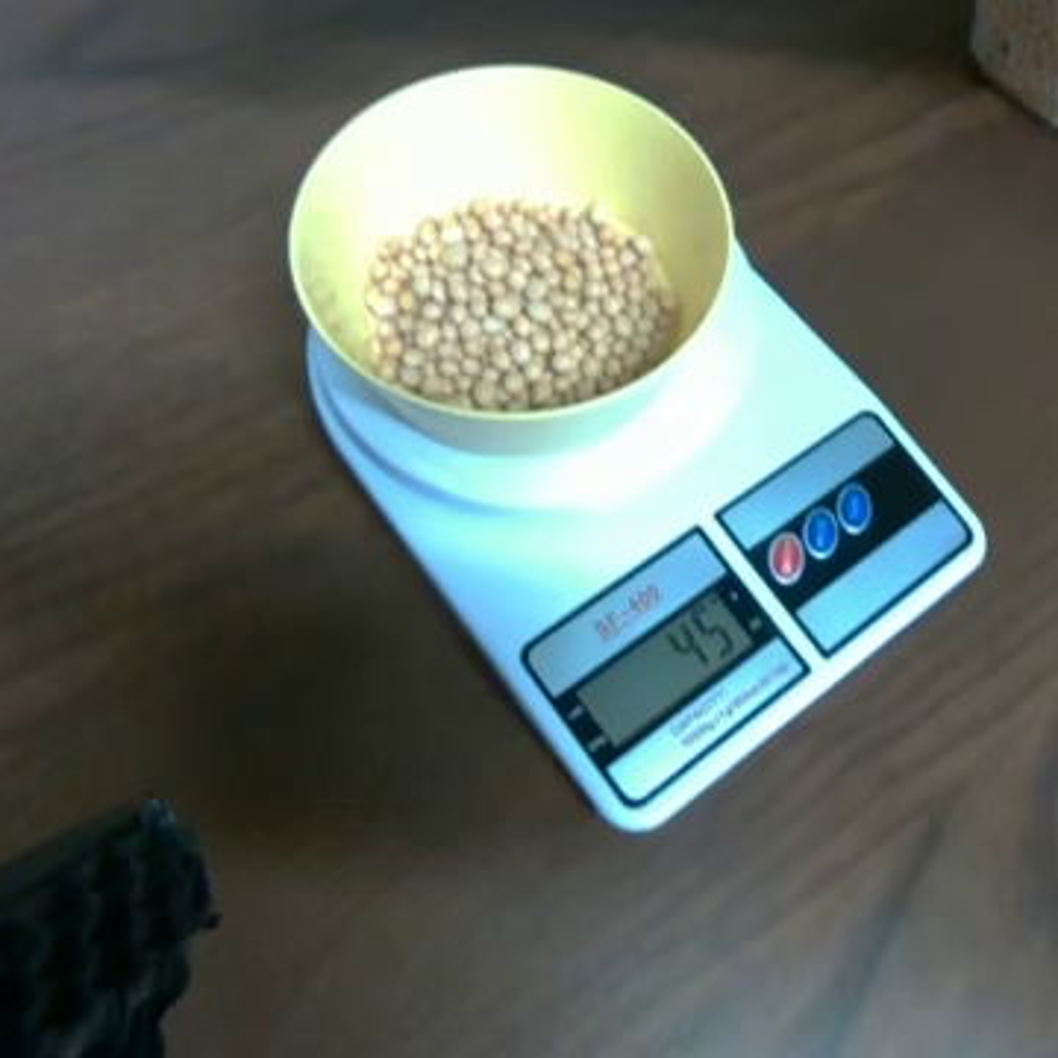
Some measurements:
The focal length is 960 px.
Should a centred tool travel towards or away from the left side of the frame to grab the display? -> away from
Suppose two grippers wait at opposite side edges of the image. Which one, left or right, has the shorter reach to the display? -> right
